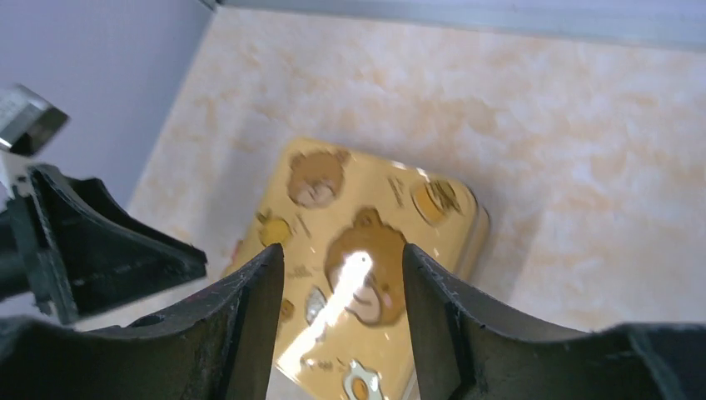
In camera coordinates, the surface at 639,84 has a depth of 10.0 in.
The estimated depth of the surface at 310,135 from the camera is 15.7 in.
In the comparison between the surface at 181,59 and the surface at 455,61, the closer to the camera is the surface at 455,61.
